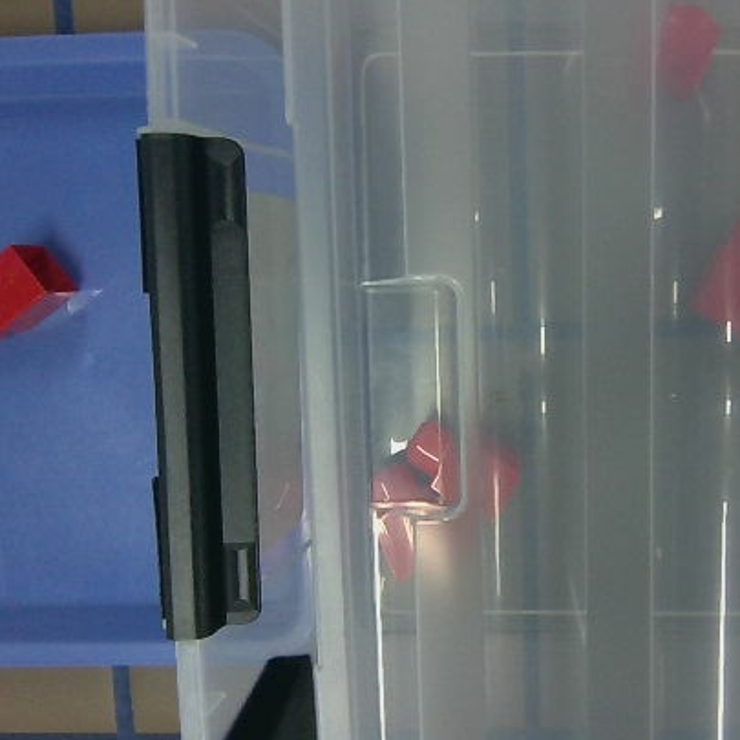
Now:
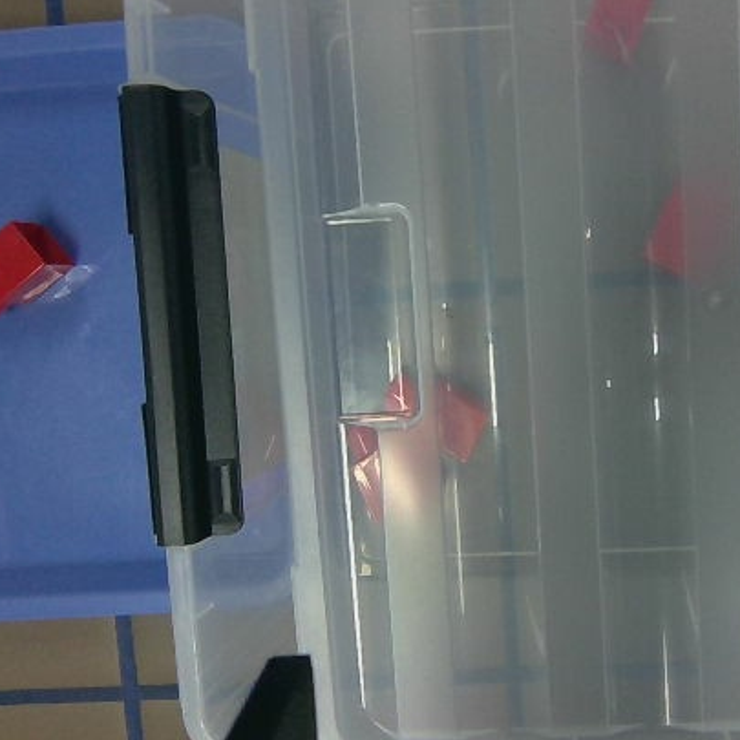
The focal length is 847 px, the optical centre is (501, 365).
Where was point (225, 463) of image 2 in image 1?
[243, 546]
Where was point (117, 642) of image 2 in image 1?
[114, 690]
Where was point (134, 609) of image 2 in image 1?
[133, 659]
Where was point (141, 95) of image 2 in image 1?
[163, 145]
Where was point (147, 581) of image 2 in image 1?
[148, 631]
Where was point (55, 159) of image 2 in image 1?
[60, 177]
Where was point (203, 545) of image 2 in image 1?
[216, 636]
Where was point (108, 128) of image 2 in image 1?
[118, 146]
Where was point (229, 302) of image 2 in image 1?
[253, 371]
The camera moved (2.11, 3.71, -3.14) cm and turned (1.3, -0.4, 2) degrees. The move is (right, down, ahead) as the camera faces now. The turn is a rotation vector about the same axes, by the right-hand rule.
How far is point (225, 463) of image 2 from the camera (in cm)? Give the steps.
Same point in image 1: (243, 546)
Lens distortion: small
With the camera's turn undone = (243, 546) rotated by (-1.3, 0.4, -2) degrees = (255, 575)
Disparity in y = 575 − 463 = 112 px
Pixels from centre = 575 − 365 = 210 px
Depth = (focal length × move down − pixels from centre × move ahead) ÷ disparity = (847 × 3.71 − 210 × (-3.14)) ÷ 112 = (3142.37 − (-659.4)) ÷ 112 = 3801.77 ÷ 112 = 33.9 cm
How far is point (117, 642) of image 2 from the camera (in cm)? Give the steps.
Same point in image 1: (114, 690)
Lens distortion: small
With the camera's turn undone = (114, 690) rotated by (-1.3, 0.4, -2) degrees = (130, 725)
Disparity in y = 725 − 642 = 83 px
Pixels from centre = 725 − 365 = 360 px
Depth = (focal length × move down − pixels from centre × move ahead) ÷ disparity = (847 × 3.71 − 360 × (-3.14)) ÷ 83 = (3142.37 − (-1130.4)) ÷ 83 = 4272.77 ÷ 83 = 51.5 cm
